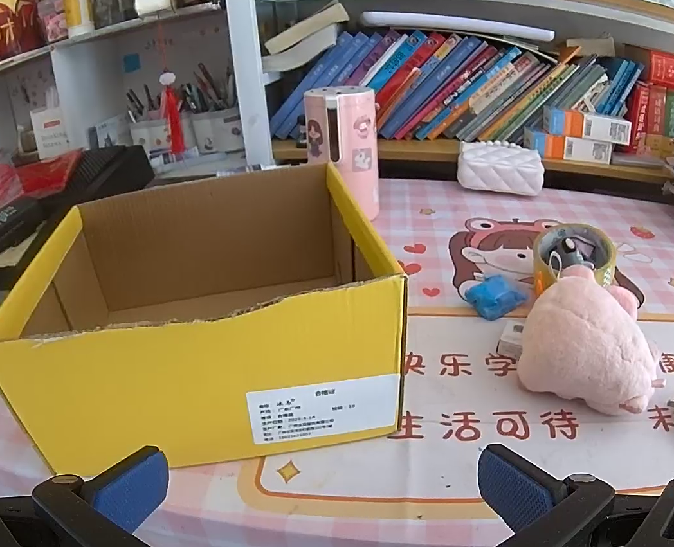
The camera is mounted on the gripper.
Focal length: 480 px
Q1. What's the camera's distance to pixel (543, 355)?
A: 13.9cm
B: 27.9cm
A1. B: 27.9cm

Q2. Find the distance between pixel (530, 175) and the camera.
A: 12.9cm
B: 62.0cm
C: 28.3cm
A2. B: 62.0cm

Q3. How far off is pixel (139, 307) from whoever took this picture?
A: 130.7cm
B: 75.9cm
C: 25.6cm
D: 44.1cm
A3. D: 44.1cm

Q4. What distance is pixel (209, 134) from the camera at?
A: 53.4cm
B: 89.0cm
A4. B: 89.0cm

